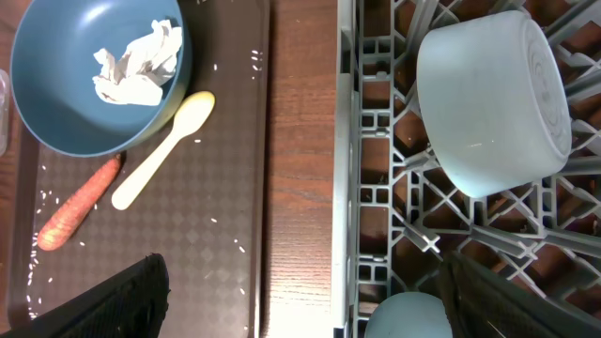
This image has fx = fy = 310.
Work out how far the gripper fingertips are from the spoon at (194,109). 259 mm
From the wrist camera view, how far is the white bowl at (493,103) from the fingertips? 135 mm
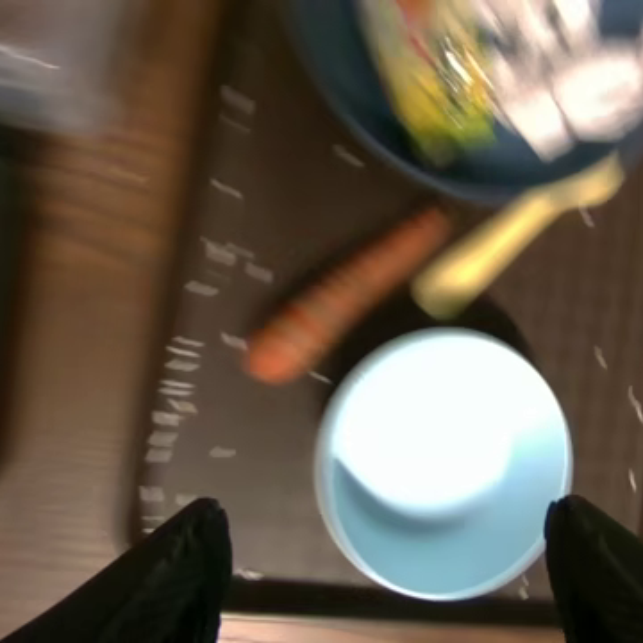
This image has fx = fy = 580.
Work out how far the gripper fingertips are from the large blue bowl at (499,170). 243 mm
